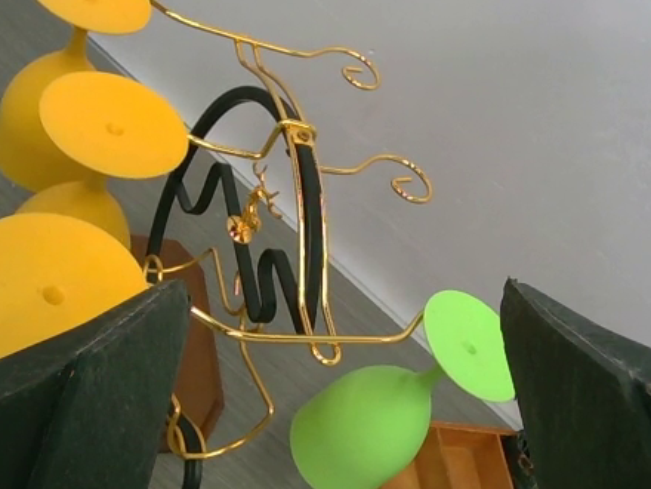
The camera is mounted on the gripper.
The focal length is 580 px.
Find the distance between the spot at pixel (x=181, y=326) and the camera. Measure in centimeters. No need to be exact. Somewhere near 15 cm.
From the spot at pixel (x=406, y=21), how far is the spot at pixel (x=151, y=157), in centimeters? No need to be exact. Approximately 37 cm.
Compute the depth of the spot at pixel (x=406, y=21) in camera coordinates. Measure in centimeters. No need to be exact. About 58 cm from the camera.
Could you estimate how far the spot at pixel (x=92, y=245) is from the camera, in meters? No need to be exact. That's 0.26 m.
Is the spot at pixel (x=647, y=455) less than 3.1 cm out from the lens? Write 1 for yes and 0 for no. 0
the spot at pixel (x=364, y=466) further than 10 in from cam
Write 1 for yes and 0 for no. 1
